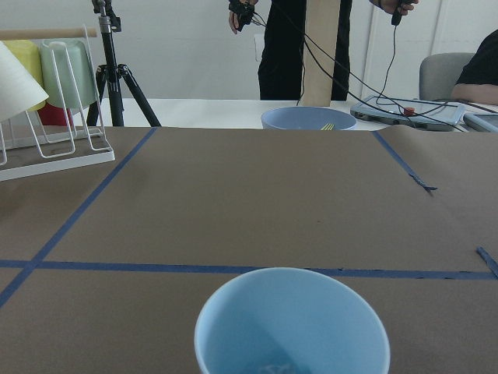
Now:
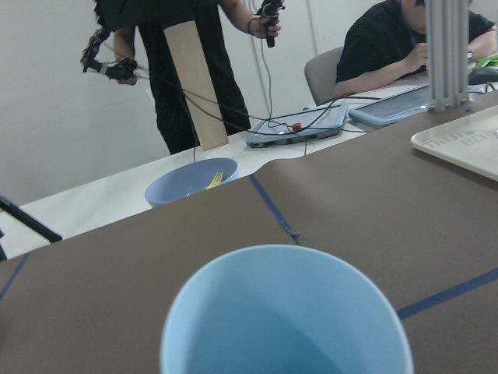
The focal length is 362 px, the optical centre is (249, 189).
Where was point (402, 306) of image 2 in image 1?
out of view
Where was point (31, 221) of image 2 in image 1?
[148, 108]
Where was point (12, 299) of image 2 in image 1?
[146, 156]
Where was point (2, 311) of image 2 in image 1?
[139, 161]
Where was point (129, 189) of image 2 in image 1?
[227, 115]
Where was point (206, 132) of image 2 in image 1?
[312, 87]
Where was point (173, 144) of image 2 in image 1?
[267, 94]
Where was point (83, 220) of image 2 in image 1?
[183, 126]
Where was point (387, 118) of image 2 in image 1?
out of view
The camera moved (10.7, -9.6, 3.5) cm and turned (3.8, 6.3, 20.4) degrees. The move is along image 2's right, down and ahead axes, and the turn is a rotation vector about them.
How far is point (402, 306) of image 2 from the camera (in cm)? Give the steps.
Same point in image 1: out of view, so can't triangulate
Depth: about 30.3 cm
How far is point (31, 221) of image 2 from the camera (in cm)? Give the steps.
Same point in image 1: (148, 108)
Lens distortion: small
Without the rotation = (148, 108) rotated by (-3.8, -6.3, -20.4) degrees = (87, 178)
Parallax in x = 87 - 31 = 56 px
Pixels from centre = 87 - 249 = -162 px
Depth = (focal length * move right - pixels from centre * move ahead) / parallax = (362 * 10.7 - (-162) * 3.5) / 56 = (3873.4 - (-567)) / 56 = 4440.4 / 56 = 79.3 cm
